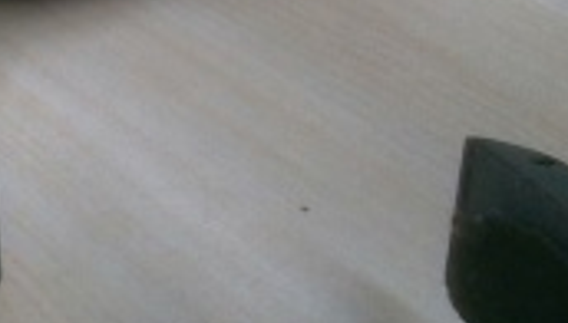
Estimate depth: point <265, 288>.
[A] 6 centimeters
[B] 13 centimeters
=> [B] 13 centimeters
Of point <100, 11> and point <513, 159>, which is a longer way from the camera?
[A] point <513, 159>
[B] point <100, 11>
=> [B] point <100, 11>
So how far away from us is point <500, 268> in this picture?
[A] 12 centimeters
[B] 9 centimeters
=> [B] 9 centimeters
camera to point <351, 182> distance pls
[A] 28 centimeters
[B] 56 centimeters
[C] 14 centimeters
=> [C] 14 centimeters
